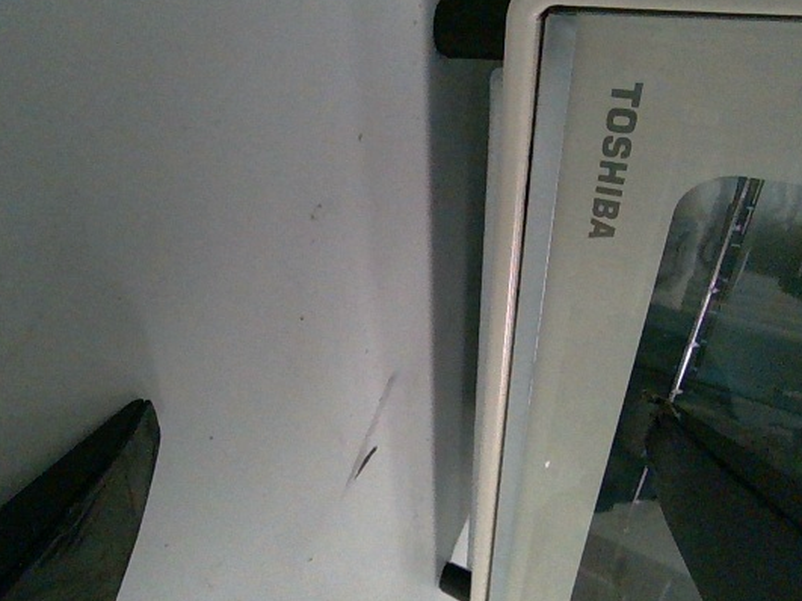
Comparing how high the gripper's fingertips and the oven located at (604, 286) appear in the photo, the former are lower.
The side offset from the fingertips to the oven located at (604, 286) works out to 6.4 cm to the right.
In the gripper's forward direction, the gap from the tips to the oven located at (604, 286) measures 6.0 cm.
